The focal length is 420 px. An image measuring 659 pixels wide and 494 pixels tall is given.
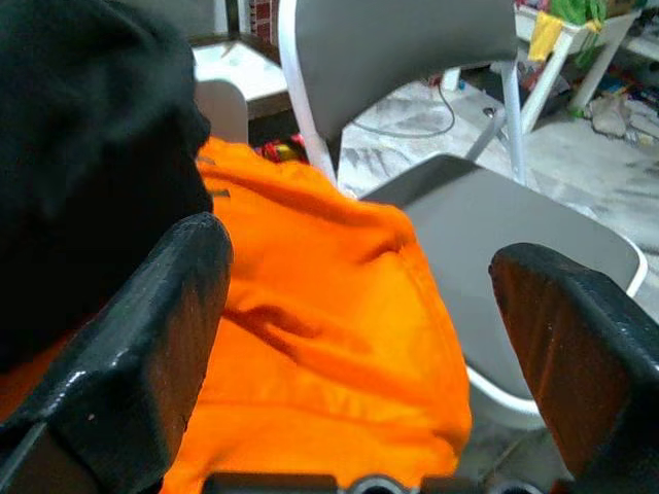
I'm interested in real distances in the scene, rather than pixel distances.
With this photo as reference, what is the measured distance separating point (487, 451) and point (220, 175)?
2.471ft

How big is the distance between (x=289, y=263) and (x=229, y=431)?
0.101m

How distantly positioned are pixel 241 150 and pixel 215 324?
0.219 metres

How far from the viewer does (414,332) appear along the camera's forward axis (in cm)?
25.3

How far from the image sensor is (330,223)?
288mm

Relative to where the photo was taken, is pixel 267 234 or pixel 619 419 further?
pixel 267 234

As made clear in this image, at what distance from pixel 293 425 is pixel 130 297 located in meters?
0.148

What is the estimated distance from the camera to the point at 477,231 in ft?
1.979

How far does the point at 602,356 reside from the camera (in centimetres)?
6.3

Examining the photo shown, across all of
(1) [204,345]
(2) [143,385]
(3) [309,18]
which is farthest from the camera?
(3) [309,18]

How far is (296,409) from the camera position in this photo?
0.650 ft

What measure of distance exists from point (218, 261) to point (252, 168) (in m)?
0.188

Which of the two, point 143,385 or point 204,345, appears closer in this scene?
point 143,385

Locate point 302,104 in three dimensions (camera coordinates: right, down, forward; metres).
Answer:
(-0.026, -0.136, 0.409)

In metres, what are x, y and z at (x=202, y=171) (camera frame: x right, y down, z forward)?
(-0.075, -0.043, 0.249)

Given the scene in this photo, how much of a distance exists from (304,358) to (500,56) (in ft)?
1.970

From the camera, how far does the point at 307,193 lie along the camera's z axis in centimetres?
28.1

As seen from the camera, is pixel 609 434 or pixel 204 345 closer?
pixel 609 434

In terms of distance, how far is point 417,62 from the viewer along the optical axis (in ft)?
1.719

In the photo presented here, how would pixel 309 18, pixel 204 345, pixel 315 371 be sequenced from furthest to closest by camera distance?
pixel 309 18 > pixel 315 371 > pixel 204 345

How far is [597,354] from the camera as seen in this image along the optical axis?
64mm

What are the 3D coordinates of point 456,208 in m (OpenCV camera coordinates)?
(0.193, -0.054, 0.639)

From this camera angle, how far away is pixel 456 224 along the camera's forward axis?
23.98 inches
